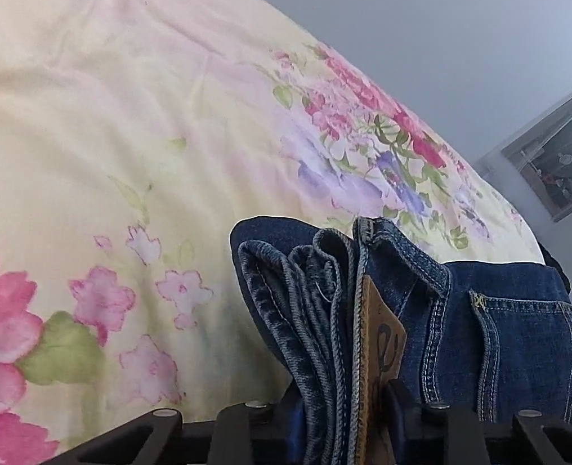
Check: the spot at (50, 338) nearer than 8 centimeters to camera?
no
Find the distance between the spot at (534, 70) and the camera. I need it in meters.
Roughly 1.698 meters.
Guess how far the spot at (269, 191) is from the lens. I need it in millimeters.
Maybe 311 millimeters.
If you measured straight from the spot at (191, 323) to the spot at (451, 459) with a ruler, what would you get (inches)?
Close to 6.5 inches.
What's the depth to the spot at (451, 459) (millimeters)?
Roughly 67 millimeters.
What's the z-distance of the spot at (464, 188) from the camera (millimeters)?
Maybe 638 millimeters.
